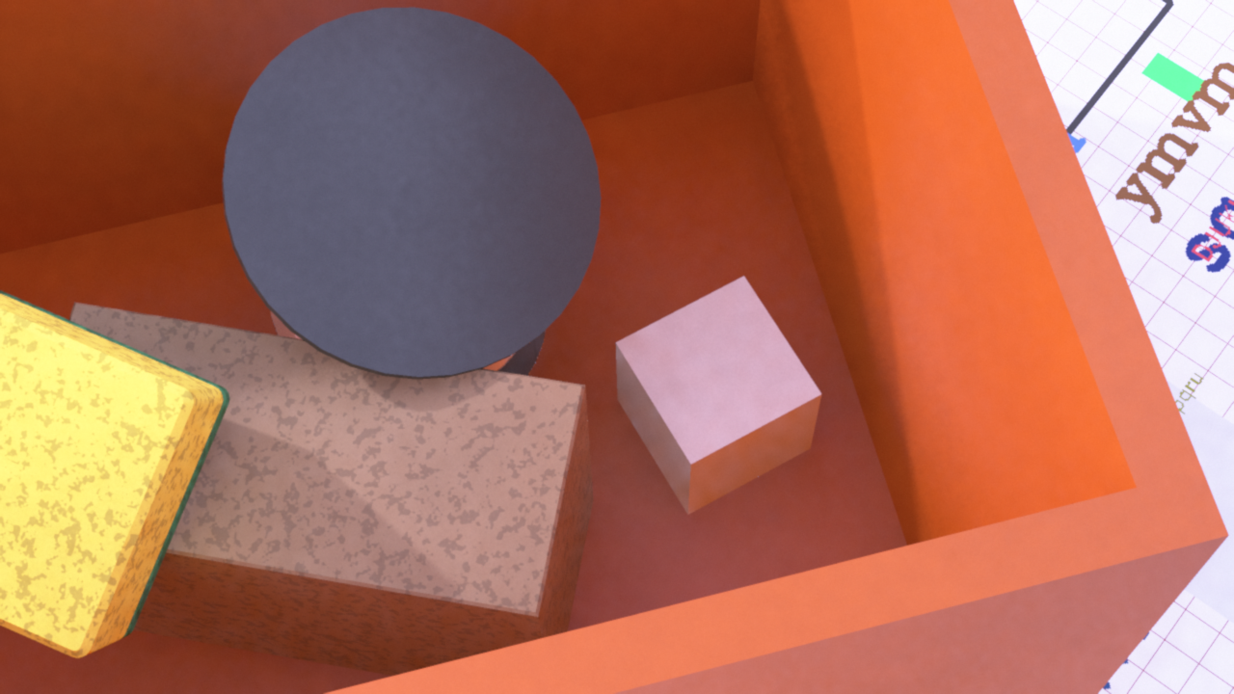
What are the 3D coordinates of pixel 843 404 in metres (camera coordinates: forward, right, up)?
(0.635, 0.071, -0.018)

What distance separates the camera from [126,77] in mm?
589

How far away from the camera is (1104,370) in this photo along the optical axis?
0.403 m

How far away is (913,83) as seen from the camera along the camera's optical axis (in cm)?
48.3

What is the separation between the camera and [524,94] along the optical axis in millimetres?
554

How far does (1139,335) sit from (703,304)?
211 millimetres

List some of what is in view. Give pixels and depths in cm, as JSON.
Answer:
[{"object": "block", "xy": [716, 394], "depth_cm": 58.9}, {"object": "coaster", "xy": [411, 193], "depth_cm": 54.0}]

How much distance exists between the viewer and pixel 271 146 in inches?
20.94

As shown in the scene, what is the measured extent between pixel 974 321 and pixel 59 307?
12.45 inches

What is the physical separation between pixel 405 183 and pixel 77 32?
10.7 centimetres

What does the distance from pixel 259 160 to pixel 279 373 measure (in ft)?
0.188

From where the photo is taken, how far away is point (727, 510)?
2.038 feet

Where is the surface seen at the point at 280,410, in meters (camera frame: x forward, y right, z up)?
(0.536, -0.090, -0.017)

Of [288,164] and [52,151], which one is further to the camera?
[52,151]

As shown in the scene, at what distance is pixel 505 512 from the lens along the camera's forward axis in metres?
0.524

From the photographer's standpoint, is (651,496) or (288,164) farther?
(651,496)

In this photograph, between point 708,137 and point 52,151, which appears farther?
point 708,137

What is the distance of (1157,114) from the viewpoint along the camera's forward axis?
67.9 centimetres
